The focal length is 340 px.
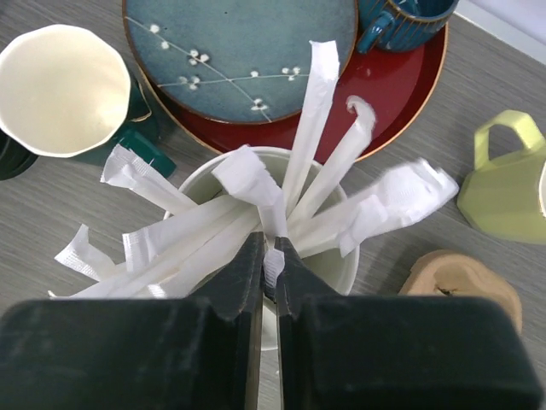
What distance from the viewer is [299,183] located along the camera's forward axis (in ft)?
0.570

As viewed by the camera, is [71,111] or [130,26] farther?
[130,26]

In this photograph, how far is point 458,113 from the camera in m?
0.347

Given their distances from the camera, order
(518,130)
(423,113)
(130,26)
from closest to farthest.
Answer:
1. (518,130)
2. (130,26)
3. (423,113)

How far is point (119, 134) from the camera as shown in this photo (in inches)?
8.41

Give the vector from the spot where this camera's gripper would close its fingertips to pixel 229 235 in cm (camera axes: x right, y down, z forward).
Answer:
(-2.2, -0.1, 3.7)

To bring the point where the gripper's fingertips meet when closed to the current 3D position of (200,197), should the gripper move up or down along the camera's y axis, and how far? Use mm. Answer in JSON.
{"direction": "up", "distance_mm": 22}

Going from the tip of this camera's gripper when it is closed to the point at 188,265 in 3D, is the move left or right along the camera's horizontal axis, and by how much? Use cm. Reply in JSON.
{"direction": "left", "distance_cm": 3.5}

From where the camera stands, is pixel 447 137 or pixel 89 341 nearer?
pixel 89 341

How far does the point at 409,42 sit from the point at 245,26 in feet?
0.507

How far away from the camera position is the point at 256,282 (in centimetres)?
9.5

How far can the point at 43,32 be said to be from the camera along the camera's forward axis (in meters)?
0.206

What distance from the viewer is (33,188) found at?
12.08 inches

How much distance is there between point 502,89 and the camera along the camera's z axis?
35.3 cm

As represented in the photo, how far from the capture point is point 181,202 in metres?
0.164

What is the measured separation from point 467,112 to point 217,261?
1.044 ft

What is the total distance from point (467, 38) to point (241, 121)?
10.35 inches

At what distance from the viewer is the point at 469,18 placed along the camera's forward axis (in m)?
0.359

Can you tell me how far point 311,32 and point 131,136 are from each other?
0.202 m

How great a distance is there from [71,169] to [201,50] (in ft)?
0.542

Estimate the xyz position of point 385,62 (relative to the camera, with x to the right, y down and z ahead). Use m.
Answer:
(0.113, -0.144, 0.339)

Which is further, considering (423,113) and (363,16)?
(423,113)

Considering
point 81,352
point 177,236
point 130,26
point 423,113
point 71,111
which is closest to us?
point 81,352

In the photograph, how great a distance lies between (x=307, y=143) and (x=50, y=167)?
269 mm

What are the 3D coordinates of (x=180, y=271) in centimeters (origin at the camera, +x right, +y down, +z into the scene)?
(-4.0, 2.8, 14.2)

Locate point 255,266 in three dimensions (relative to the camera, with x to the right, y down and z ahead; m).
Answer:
(-0.006, 0.019, 0.106)

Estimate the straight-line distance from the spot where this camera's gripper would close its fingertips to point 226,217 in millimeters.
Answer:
56
